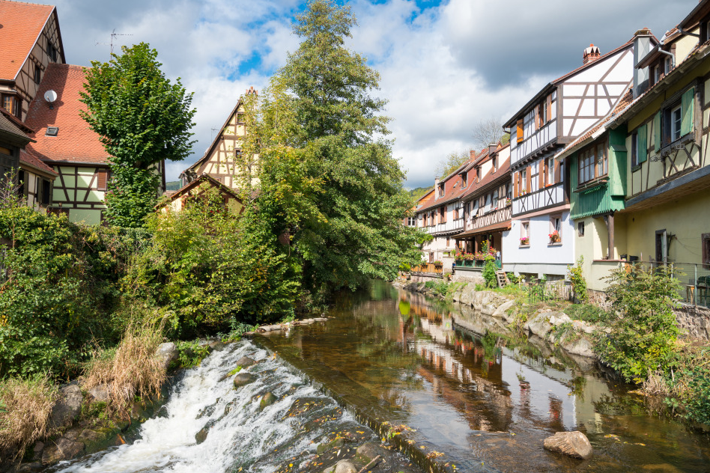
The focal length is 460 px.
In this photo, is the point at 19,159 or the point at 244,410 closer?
the point at 244,410

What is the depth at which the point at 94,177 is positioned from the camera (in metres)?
26.2

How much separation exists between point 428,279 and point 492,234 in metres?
8.80

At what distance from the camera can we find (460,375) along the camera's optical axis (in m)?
12.1

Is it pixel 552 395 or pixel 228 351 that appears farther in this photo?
pixel 228 351

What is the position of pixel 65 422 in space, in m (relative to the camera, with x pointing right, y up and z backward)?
(-5.47, -3.52, -8.62)

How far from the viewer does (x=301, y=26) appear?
2531 cm

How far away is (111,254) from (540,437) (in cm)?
1325

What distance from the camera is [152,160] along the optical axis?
69.4 feet

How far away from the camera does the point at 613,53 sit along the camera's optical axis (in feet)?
71.2

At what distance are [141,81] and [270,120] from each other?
20.4 feet

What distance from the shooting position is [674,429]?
8446 millimetres

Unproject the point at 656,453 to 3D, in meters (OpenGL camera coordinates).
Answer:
(4.86, -3.50, -7.48)

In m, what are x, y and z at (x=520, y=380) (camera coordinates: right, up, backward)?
(4.17, -3.65, -11.68)

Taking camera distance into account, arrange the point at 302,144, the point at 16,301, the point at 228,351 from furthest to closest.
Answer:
1. the point at 302,144
2. the point at 228,351
3. the point at 16,301

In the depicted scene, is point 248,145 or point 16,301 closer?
point 16,301

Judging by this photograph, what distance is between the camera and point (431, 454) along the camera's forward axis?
281 inches

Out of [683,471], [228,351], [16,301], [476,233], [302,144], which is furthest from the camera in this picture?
[476,233]

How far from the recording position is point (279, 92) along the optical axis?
79.0 ft

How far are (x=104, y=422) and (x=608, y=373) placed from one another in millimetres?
12050

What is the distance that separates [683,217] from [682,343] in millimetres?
6876

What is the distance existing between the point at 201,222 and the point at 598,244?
52.6 feet

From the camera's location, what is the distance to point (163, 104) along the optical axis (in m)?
20.8
